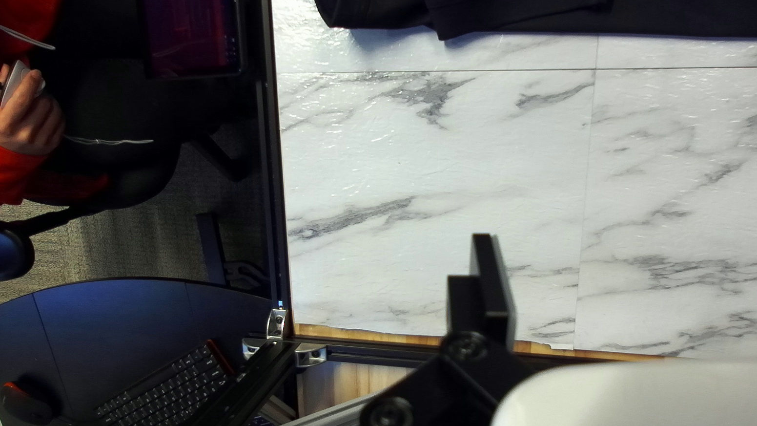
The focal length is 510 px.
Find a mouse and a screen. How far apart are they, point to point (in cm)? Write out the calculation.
Mouse: at (27, 402), depth ≈ 92.1 cm
Screen: at (188, 36), depth ≈ 55.2 cm
Gap in the image plane ≈ 68.3 cm
Depth gap = 92.1 − 55.2 = 36.9 cm
Total distance = √(gap in the image plane² + depth gap²) = √(68.3² + 36.9²) = 77.6 cm
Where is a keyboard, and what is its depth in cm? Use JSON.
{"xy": [168, 398], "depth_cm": 86.0}
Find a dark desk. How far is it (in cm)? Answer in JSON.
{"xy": [95, 321], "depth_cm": 86.7}
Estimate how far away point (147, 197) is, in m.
1.05
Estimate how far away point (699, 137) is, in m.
0.46
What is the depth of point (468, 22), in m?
0.45
